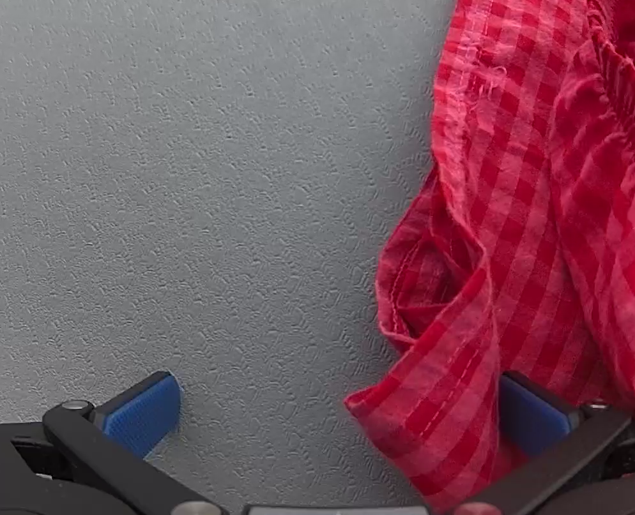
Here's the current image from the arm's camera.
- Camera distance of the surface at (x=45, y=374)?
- 6.3 inches.
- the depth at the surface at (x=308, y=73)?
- 7.2 inches.
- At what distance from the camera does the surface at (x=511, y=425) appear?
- 4.7 inches.
